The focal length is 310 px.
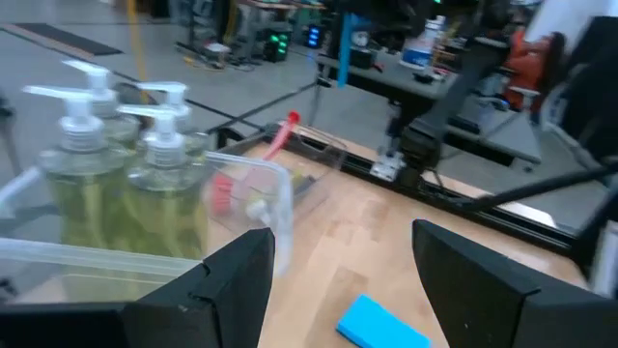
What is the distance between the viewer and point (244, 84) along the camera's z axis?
3.79 meters

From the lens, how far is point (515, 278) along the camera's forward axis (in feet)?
0.21

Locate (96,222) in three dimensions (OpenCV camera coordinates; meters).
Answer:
(-0.192, 0.041, 0.277)

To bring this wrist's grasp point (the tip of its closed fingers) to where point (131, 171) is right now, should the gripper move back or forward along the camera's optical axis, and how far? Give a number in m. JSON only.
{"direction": "forward", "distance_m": 0.142}

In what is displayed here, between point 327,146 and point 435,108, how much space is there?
0.28 meters

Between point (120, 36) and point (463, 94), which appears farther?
point (120, 36)

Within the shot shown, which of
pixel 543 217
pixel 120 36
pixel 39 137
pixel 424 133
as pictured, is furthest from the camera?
pixel 120 36

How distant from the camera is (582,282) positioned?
22.58 inches

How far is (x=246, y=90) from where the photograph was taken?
364.0 cm

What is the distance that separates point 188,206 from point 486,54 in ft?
2.22

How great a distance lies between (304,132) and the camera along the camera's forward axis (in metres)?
0.87

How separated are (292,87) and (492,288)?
4164 mm

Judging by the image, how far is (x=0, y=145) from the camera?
1.91 metres

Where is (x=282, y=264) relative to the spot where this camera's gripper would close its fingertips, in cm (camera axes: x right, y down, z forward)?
(-3.5, 5.5, 15.8)

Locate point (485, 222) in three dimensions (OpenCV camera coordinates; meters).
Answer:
(0.371, 0.097, 0.663)

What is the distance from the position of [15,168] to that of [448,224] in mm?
2269

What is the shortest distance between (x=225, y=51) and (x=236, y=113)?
1.80 meters

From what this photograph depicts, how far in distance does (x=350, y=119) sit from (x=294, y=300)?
3.08 metres

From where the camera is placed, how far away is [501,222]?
0.66 m

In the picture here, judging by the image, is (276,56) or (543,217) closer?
(543,217)

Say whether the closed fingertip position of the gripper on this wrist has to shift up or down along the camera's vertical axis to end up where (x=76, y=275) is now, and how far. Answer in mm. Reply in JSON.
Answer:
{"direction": "down", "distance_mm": 62}

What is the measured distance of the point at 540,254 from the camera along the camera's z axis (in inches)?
24.39

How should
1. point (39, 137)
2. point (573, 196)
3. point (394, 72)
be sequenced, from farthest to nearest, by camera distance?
point (573, 196), point (39, 137), point (394, 72)

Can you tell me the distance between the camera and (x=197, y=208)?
0.28m

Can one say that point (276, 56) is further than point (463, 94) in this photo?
Yes

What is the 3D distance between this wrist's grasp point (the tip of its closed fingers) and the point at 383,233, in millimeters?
487

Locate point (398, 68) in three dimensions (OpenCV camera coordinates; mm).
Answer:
(343, -430, 1232)
